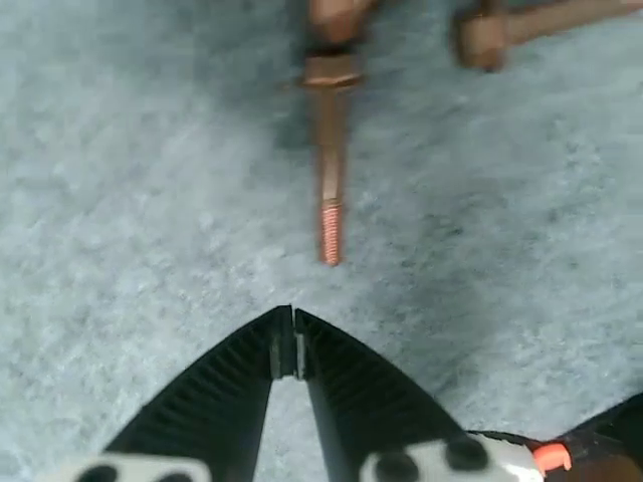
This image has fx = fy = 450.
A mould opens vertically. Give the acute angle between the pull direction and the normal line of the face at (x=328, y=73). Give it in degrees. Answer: around 6°
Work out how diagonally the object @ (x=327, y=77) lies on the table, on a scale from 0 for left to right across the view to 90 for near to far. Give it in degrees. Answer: around 87°
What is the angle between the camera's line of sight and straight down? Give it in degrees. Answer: around 30°
